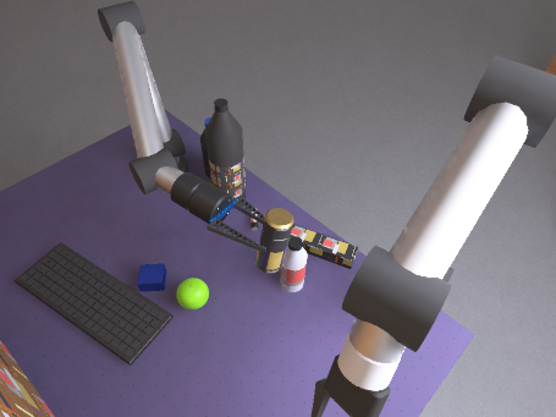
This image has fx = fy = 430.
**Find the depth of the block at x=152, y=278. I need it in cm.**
Around 99.1 cm.

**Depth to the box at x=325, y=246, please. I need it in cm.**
Around 105.6 cm.

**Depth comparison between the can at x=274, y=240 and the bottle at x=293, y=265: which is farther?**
The bottle.

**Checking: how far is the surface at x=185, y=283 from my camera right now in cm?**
Around 95.4 cm.

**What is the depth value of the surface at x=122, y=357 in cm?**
Around 89.3 cm.

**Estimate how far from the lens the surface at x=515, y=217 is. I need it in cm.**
Around 203.1 cm.

